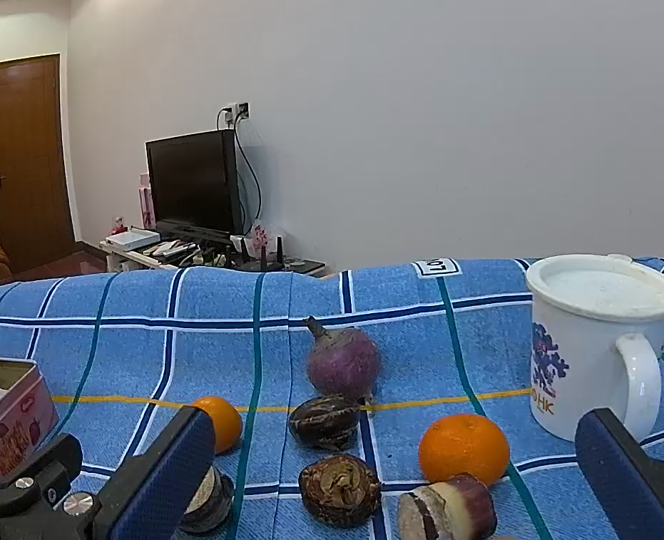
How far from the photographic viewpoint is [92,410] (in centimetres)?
29.5

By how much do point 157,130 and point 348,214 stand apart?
1.514 meters

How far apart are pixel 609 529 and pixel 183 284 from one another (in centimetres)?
36.7

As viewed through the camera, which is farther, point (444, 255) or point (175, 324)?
point (444, 255)

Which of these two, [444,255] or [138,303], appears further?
[444,255]

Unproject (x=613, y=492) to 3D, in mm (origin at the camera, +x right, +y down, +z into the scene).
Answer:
(59, 49, 71)

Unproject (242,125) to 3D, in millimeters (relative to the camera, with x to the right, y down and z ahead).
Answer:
(-404, -629, 1835)

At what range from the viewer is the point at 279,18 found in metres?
1.556

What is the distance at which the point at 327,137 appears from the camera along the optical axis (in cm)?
154.5

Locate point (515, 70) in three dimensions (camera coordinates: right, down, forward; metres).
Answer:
(0.483, -0.556, 1.037)

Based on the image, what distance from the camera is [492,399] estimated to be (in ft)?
0.942

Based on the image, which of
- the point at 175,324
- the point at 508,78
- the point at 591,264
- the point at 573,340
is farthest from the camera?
the point at 508,78

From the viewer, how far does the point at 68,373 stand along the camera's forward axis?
0.332 metres

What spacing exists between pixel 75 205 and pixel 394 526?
4.568 meters

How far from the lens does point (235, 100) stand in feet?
6.027

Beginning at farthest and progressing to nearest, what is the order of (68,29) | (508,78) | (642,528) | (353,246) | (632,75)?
1. (68,29)
2. (353,246)
3. (508,78)
4. (632,75)
5. (642,528)

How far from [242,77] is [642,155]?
1.584 metres

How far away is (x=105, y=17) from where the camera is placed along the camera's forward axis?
2.706 metres

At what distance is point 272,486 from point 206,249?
1.761m

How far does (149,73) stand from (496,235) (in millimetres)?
2256

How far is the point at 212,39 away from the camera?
186.0cm

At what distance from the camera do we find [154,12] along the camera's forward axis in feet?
7.172

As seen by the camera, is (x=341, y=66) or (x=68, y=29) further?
(x=68, y=29)
